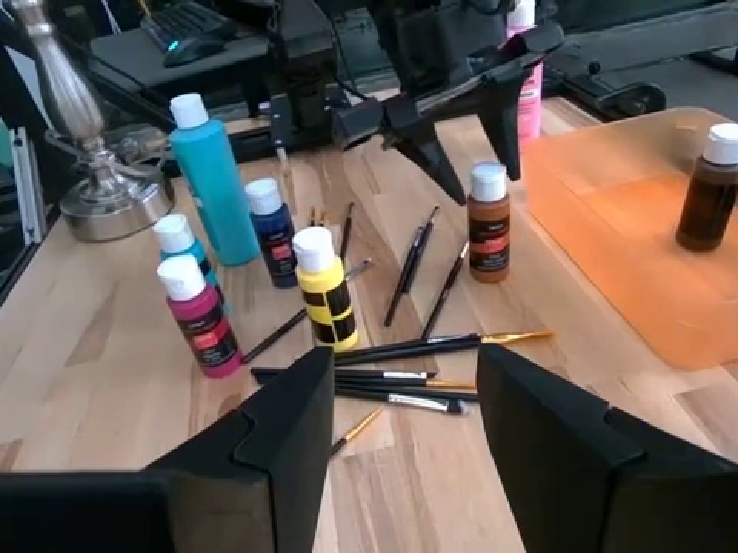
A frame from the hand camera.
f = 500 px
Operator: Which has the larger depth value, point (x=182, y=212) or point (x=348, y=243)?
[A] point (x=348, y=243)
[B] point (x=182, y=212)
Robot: B
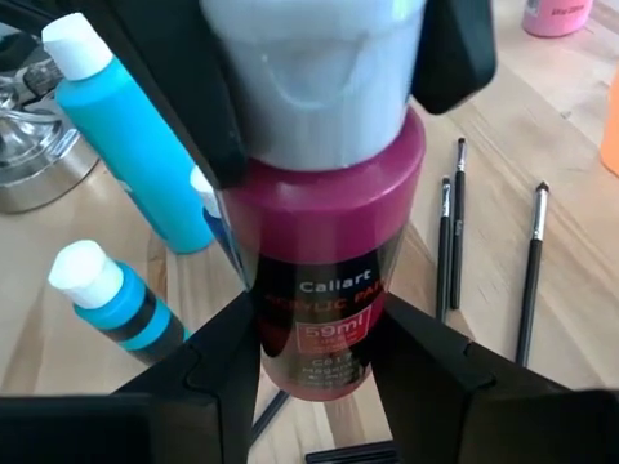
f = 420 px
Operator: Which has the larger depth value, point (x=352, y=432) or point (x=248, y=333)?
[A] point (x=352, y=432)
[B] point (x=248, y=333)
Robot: A
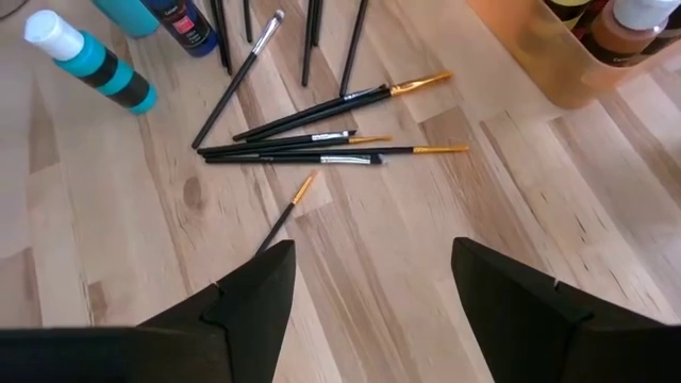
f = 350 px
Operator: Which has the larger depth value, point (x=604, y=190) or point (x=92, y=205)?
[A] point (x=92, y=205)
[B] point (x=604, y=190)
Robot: A
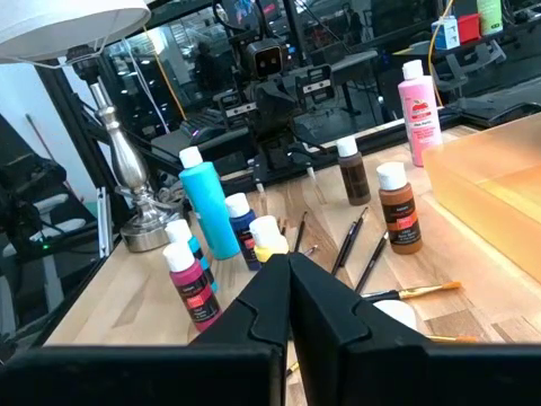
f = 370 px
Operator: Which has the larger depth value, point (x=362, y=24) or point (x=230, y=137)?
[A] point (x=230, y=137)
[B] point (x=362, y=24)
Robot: B
